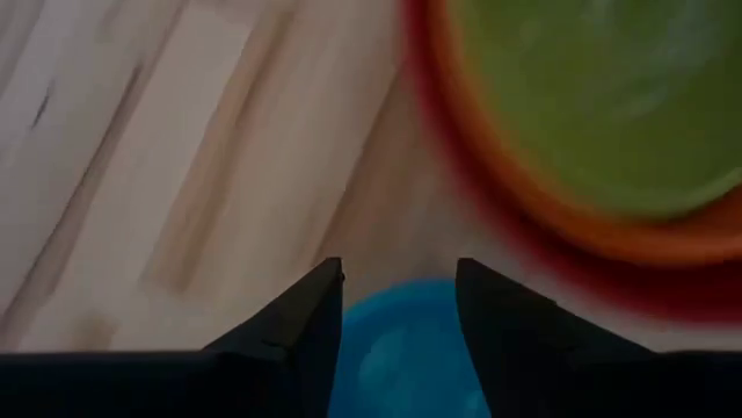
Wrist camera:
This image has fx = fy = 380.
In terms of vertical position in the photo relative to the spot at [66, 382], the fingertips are further up.
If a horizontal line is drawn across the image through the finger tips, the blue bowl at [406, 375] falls below it.
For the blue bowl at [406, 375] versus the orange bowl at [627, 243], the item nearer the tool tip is the orange bowl.
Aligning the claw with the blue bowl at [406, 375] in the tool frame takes 1.1 cm to the right and 12.8 cm down.
